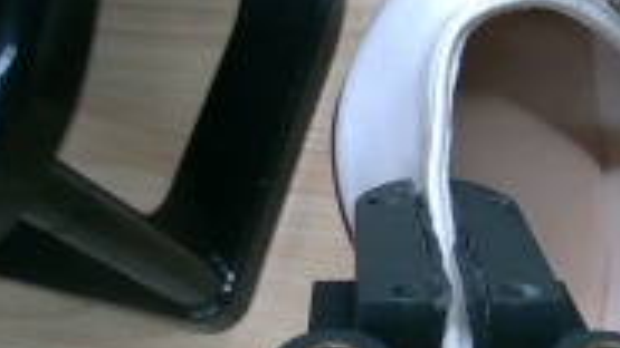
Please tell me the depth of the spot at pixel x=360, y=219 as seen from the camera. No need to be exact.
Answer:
0.10 meters
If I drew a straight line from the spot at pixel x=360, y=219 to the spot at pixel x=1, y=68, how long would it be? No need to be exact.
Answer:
0.09 meters
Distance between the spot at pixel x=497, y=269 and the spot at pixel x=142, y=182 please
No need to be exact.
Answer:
0.21 meters
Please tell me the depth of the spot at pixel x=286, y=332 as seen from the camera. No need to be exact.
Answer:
0.23 meters
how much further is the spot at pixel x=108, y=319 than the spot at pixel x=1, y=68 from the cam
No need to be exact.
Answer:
0.11 meters
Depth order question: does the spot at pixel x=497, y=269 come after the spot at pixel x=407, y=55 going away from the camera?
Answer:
no
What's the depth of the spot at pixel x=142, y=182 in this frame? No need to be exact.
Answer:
0.28 meters
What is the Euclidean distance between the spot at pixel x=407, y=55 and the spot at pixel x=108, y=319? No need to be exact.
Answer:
0.16 meters
